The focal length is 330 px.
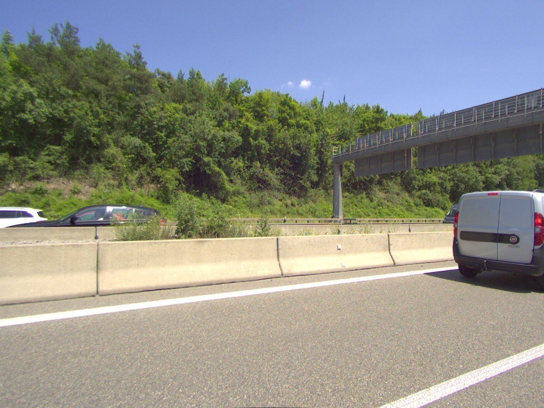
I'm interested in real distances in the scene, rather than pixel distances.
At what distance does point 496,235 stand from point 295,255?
12.9 feet

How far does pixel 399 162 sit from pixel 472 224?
25.6m

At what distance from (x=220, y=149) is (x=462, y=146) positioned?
23604mm

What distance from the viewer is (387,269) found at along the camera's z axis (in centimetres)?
804

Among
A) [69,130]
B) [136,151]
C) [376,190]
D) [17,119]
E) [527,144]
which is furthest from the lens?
[376,190]

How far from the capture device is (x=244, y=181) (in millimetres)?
38778

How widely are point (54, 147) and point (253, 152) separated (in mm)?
19692

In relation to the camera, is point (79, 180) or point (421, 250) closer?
point (421, 250)

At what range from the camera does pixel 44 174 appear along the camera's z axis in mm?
30893

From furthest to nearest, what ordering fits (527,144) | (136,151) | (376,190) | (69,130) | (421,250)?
(376,190) → (136,151) → (69,130) → (527,144) → (421,250)

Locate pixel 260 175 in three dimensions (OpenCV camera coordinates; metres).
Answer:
(-1.35, -3.33, 40.68)

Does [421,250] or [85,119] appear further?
[85,119]

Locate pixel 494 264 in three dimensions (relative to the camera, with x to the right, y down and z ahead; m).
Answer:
(4.15, 1.08, 6.22)

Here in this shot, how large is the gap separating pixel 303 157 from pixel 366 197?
35.5 ft

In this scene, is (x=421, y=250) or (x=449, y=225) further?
(x=421, y=250)

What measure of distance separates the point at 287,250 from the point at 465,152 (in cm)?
2372

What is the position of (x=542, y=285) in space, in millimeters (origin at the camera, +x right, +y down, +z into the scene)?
(4984, 1436, 6162)

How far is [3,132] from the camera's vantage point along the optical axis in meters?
29.1

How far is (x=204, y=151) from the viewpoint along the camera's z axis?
121 feet

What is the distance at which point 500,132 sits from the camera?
23.6m

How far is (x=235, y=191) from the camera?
36893mm

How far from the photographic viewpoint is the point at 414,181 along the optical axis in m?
53.7

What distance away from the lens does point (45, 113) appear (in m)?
30.1
